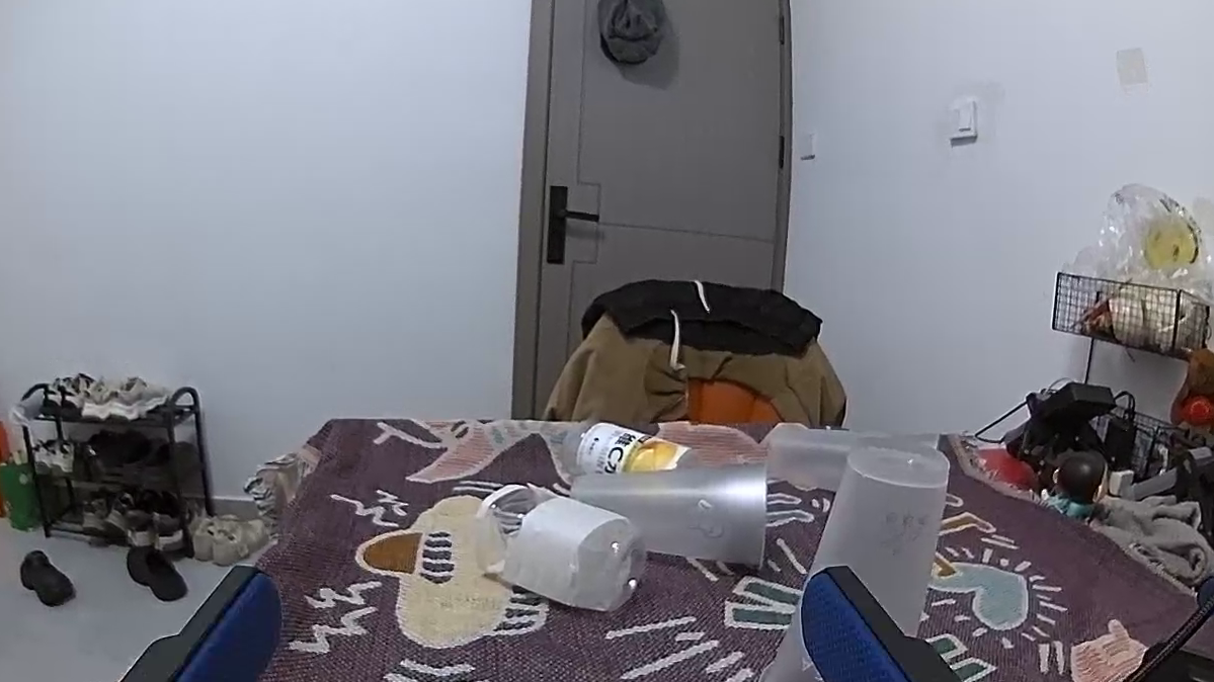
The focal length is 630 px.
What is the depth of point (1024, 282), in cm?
94.9
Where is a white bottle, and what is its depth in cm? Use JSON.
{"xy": [572, 553], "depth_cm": 38.2}
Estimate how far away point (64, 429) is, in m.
1.63
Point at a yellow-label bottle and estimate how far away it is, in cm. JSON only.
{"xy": [622, 447], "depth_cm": 56.7}
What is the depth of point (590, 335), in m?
1.26
